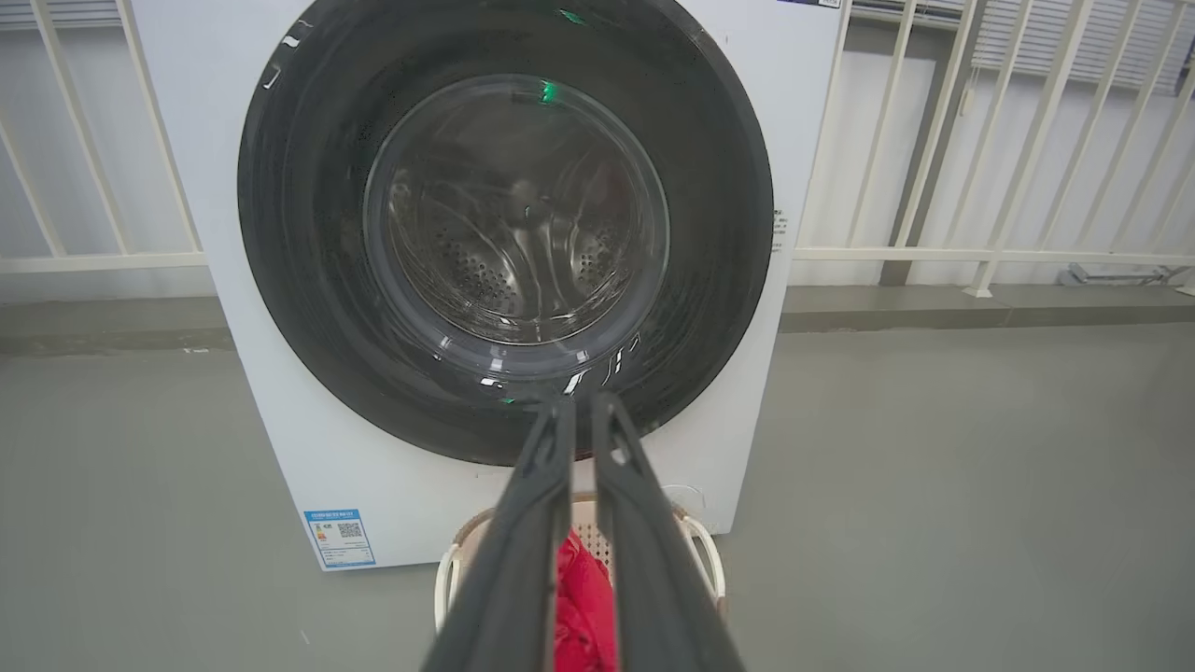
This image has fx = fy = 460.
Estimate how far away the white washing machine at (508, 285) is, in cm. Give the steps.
Actual size ≈ 56.9 cm
Edge pixels: (217, 285), (784, 285)
Size in the image = 784 − 217 = 567 px
Depth = focal length × actual size / size in the image = 460 × 56.9 / 567 = 46.2 cm
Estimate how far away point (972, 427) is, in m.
0.912
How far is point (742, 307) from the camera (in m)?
0.448
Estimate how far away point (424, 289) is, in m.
0.483
